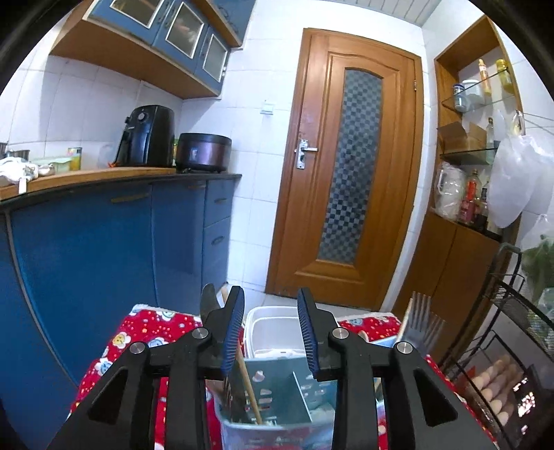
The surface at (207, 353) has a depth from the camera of 71 mm.
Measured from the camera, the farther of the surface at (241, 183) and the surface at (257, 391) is the surface at (241, 183).
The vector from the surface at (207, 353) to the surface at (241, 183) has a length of 1333 mm.
